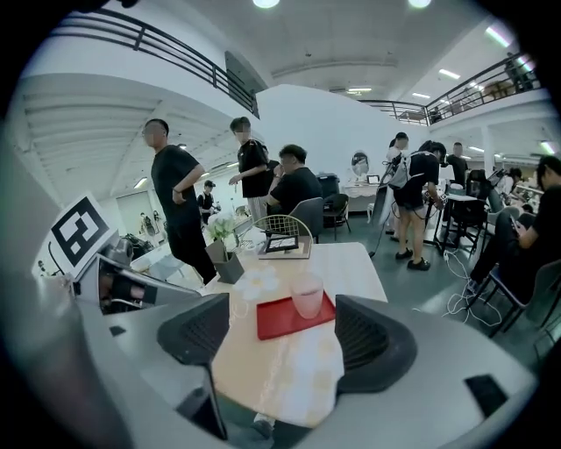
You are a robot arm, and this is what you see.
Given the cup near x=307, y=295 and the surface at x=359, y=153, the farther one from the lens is the surface at x=359, y=153.
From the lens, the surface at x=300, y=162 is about 114 cm away.
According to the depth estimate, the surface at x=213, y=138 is 256 cm from the camera.
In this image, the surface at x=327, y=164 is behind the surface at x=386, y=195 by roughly 169 cm.
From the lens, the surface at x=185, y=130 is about 175 cm away.
